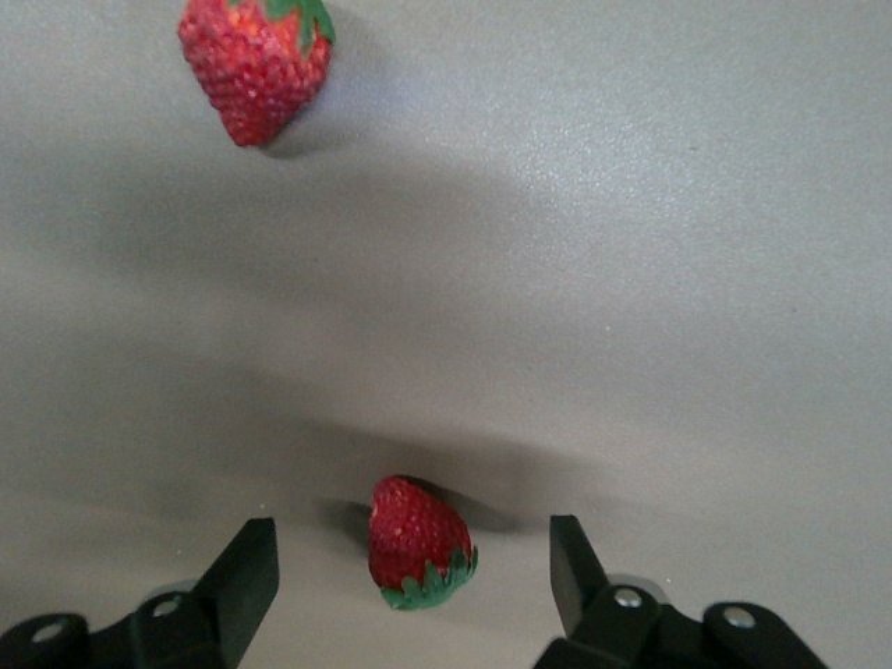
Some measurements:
Taken left-right from the claw, the strawberry at (258, 55) is located 30 mm left.
Aligning the fingers with the strawberry at (258, 55), as seen in the wrist camera, takes a vertical move of 125 mm up.
